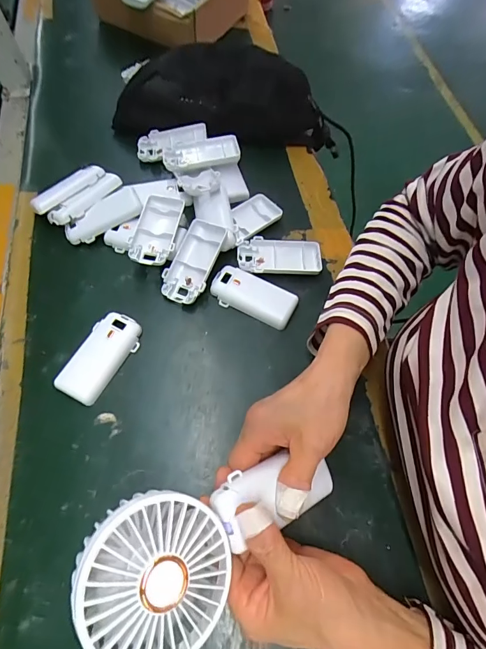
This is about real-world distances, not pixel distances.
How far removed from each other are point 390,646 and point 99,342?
32.7 centimetres

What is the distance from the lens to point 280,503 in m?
0.25

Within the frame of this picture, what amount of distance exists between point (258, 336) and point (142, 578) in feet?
0.81

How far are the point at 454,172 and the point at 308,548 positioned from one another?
12.50 inches

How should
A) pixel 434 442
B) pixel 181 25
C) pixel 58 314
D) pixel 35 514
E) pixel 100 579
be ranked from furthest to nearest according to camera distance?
pixel 181 25 → pixel 58 314 → pixel 35 514 → pixel 434 442 → pixel 100 579

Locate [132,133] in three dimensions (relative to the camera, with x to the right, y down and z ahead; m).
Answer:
(-0.161, -0.278, 0.546)

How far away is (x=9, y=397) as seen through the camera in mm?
360

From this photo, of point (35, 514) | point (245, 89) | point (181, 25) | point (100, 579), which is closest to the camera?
point (100, 579)

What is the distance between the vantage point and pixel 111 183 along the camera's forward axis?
0.47 meters

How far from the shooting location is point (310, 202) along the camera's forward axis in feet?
1.64

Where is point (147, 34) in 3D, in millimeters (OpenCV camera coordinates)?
(-172, -518, 669)

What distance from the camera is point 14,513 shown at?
1.037ft

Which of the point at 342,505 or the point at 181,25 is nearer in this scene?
the point at 342,505

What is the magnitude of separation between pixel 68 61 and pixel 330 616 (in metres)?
0.81

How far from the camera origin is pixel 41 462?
1.099 ft

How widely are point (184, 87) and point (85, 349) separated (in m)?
0.39

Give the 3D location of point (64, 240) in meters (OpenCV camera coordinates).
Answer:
(-0.211, -0.099, 0.443)

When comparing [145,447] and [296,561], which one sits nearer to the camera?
[296,561]

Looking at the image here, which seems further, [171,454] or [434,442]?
[171,454]

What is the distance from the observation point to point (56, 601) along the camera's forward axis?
29.0cm

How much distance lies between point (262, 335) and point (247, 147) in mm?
309

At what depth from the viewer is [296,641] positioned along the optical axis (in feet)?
0.73

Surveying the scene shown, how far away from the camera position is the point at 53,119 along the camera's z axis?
2.123 feet
